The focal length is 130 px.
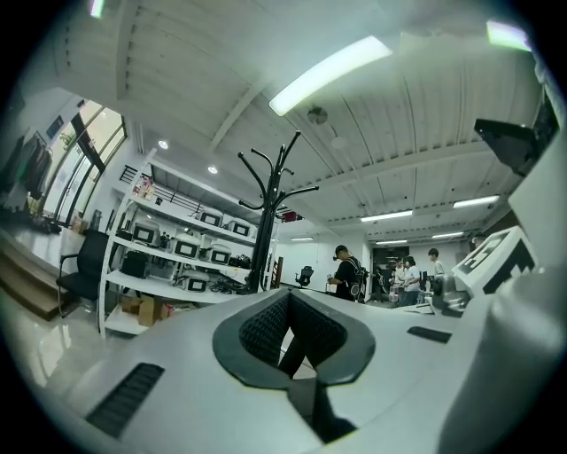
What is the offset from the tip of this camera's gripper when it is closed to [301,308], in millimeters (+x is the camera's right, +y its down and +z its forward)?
(3, 6, -22)

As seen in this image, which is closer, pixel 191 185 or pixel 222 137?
pixel 191 185

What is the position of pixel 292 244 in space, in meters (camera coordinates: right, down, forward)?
(0.258, 0.678, 5.149)

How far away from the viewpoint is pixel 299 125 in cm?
145.0

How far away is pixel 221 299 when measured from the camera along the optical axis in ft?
4.298

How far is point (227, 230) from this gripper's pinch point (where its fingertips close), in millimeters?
1548

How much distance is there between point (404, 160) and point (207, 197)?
9.088 feet

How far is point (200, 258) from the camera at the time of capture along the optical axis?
1458mm

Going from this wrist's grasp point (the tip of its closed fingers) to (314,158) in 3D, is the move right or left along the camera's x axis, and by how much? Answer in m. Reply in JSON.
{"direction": "right", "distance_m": 0.449}

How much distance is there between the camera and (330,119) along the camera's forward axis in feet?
4.223

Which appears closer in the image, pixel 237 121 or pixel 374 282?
pixel 237 121

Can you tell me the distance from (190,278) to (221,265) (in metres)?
0.388

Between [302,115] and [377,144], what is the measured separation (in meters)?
1.081

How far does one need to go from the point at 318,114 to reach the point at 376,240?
183.55 inches

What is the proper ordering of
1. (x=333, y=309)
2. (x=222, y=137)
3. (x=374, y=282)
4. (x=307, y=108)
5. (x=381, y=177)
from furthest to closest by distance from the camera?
(x=374, y=282) > (x=381, y=177) > (x=222, y=137) > (x=307, y=108) > (x=333, y=309)

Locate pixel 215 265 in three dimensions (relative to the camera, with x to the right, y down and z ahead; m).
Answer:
(-0.812, 0.447, 1.403)

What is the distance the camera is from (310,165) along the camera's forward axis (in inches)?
83.67

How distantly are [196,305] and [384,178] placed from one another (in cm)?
337.7

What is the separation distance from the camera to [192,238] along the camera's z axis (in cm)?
125.7

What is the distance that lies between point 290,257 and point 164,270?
427.2 centimetres

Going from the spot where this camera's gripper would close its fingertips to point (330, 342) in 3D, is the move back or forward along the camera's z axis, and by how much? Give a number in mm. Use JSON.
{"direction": "back", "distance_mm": 50}

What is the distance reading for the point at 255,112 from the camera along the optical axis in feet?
4.351

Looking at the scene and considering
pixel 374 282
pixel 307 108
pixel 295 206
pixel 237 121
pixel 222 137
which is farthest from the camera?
pixel 374 282

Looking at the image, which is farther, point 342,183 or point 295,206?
point 295,206

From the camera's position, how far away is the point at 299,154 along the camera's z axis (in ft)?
6.368

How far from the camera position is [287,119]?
4.564ft

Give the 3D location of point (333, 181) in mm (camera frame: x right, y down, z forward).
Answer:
(848, -818, 2248)
